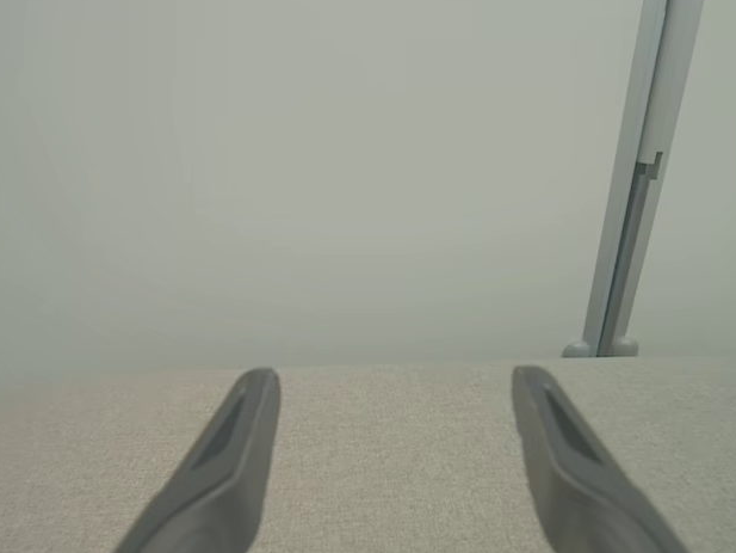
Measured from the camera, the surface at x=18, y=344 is 77.7 cm away.
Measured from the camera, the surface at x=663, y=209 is 77.3 cm away.
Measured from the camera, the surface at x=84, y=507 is 34.3 cm away.
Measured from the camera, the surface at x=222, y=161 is 71.7 cm away.
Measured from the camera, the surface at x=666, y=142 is 74.2 cm away.
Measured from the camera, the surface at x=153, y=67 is 67.9 cm away.
